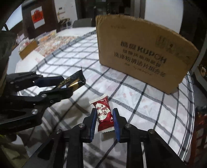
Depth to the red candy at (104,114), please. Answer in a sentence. It's 4.4in away.
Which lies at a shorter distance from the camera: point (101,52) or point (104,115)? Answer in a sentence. It's point (104,115).
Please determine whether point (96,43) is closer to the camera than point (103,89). no
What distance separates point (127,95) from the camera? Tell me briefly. About 7.2in from the camera.
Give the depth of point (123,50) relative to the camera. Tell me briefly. 6.5in, roughly.
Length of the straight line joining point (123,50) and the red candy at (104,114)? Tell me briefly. 5.5in or so.
